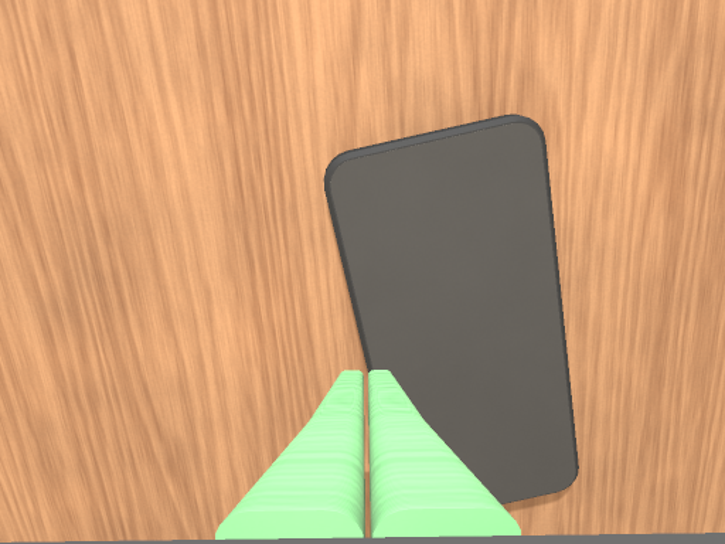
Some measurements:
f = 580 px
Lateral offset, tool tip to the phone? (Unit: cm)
3.2 cm right or so.

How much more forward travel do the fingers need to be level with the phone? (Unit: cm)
About 4.1 cm along the axis.

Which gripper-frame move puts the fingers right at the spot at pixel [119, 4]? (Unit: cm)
Move the gripper 6.8 cm left, 10.0 cm up and 4.2 cm forward.

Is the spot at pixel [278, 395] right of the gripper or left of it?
Hmm, left.

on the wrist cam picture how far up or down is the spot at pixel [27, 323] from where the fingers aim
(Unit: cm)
Nudge it 0.4 cm up.

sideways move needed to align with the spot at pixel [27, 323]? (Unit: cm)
About 11.1 cm left.

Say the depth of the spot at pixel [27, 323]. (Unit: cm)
Close to 19.1 cm.

